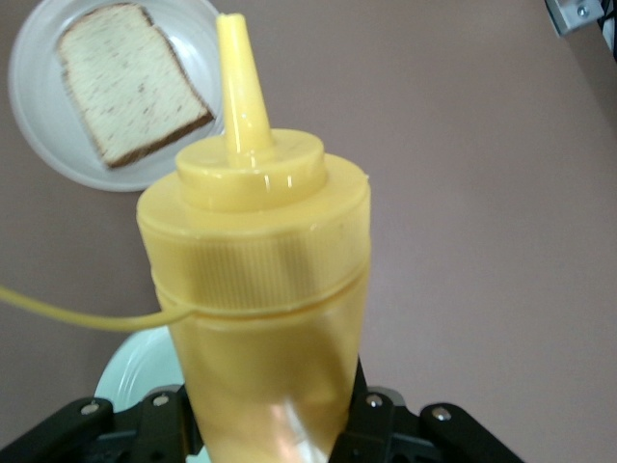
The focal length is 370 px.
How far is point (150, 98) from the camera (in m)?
0.338
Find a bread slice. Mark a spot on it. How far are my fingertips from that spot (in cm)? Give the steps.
Where the fingertips would meet: pixel (286, 369), depth ≈ 16.4 cm
Bread slice: pixel (129, 86), depth ≈ 33.7 cm
Forward = object depth - fingertip depth = 33.7 - 16.4 = 17.3 cm
Right of the fingertips ≈ -15.4 cm
Down from the fingertips ≈ -19.4 cm
Distance = sqrt(forward^2 + right^2 + down^2) = sqrt(17.3^2 + (-15.4)^2 + (-19.4)^2) = 30.2 cm
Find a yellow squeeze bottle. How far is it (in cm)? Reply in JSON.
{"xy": [255, 231], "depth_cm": 7.8}
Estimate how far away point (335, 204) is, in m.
0.087
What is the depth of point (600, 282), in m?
0.367
